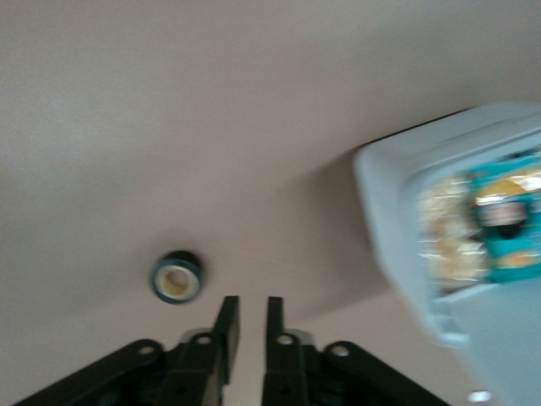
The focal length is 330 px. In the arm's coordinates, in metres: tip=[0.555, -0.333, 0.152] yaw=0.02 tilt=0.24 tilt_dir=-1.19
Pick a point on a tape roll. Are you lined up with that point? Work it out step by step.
Tape roll: at (177, 275)
Going straight down, the gripper lands at: (247, 220)
Offset right in the image ≈ -0.072 m
Offset up in the image ≈ -0.056 m
Image right, in the arm's axes = (cos(yaw), sin(yaw)) = (cos(0.02), sin(0.02)) = (1.000, 0.020)
Image up, in the arm's axes = (-sin(yaw), cos(yaw)) = (-0.020, 1.000)
Move = offset right × image right + offset up × image up = -0.072 × (1.000, 0.020) + (-0.056) × (-0.020, 1.000) = (-0.071, -0.057) m
Target = tip + move = (0.555, -0.333) + (-0.071, -0.057) = (0.484, -0.390) m
Distance to move = √((-0.071)² + (-0.057)²) = 0.091 m
Lined up (within 0.02 m)? 0.091 ≥ 0.02, so no
